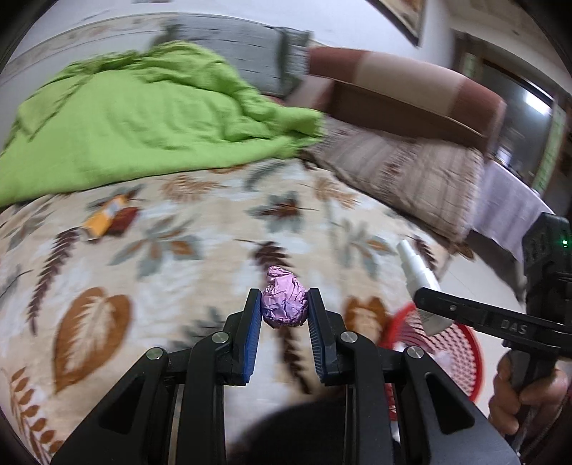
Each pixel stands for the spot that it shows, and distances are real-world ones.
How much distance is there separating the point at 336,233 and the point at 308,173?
290 millimetres

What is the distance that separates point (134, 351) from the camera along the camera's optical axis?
6.69 inches

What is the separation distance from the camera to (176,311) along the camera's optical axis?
0.23 meters

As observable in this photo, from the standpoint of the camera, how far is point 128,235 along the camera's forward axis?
0.30 meters

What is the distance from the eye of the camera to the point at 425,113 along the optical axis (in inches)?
21.88

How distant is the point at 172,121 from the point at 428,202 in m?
0.75

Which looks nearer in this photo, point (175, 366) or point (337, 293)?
point (175, 366)

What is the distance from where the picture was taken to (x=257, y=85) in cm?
77.6

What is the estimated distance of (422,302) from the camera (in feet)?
0.50

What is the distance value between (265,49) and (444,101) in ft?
2.43

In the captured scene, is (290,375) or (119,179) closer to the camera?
(290,375)

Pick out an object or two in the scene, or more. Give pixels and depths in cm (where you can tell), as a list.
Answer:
- green blanket (143, 118): 46.3 cm
- beige patterned pillow (404, 168): 56.3 cm
- bedspread (200, 258): 30.3 cm
- grey pillow (247, 47)
- crumpled pink foil ball (285, 303): 10.9 cm

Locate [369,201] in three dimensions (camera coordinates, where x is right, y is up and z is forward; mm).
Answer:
(233, 100, 568)

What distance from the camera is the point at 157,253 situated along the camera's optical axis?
0.962ft

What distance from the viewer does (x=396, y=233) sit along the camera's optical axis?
46.1 cm

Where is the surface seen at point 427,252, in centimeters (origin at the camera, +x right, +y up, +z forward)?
(33.0, -3.2, 43.4)

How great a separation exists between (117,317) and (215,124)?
625 millimetres

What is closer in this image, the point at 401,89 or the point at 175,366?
the point at 175,366
